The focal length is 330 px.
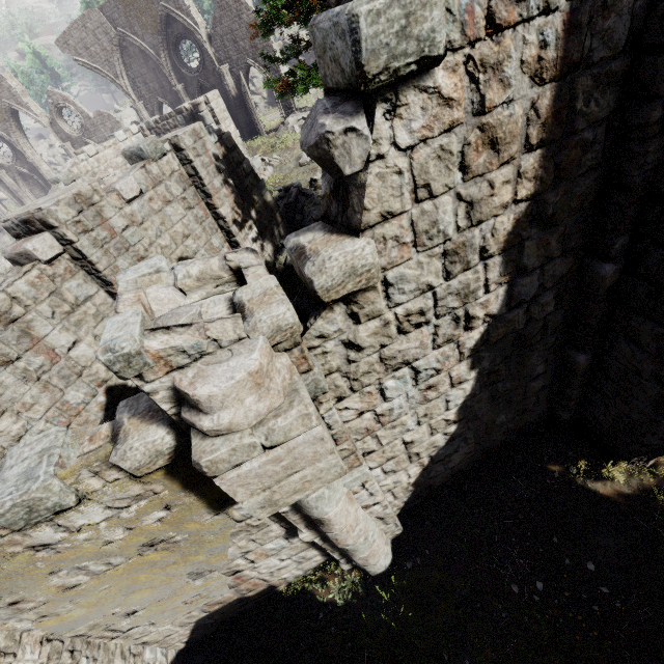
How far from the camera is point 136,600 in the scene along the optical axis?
16.0 feet

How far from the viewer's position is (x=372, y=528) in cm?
538

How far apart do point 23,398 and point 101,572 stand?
325cm

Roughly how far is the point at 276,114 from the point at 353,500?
3317cm

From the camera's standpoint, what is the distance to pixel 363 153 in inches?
98.4

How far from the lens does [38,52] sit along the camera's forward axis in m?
50.4

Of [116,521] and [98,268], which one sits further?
[98,268]

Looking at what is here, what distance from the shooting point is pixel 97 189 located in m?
6.48

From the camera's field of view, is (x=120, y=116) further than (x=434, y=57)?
Yes

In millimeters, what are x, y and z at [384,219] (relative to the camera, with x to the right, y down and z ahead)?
(451, -969, 2857)

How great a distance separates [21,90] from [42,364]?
107 feet

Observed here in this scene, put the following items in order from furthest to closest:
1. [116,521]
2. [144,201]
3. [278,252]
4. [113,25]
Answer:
[113,25], [278,252], [144,201], [116,521]

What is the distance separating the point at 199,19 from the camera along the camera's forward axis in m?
20.4

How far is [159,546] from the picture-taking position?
4.33 metres

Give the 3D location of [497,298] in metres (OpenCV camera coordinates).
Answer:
(2.00, -0.41, 4.01)

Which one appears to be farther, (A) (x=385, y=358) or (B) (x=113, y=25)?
(B) (x=113, y=25)

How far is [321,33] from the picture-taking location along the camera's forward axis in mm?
2326

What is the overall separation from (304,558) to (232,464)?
4697 millimetres

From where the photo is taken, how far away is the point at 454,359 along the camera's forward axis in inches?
173

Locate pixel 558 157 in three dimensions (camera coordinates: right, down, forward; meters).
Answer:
(2.18, -1.68, 3.19)

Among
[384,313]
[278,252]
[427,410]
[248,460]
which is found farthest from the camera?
[278,252]

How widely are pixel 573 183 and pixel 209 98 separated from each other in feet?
63.2

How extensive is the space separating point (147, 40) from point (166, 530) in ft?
96.6
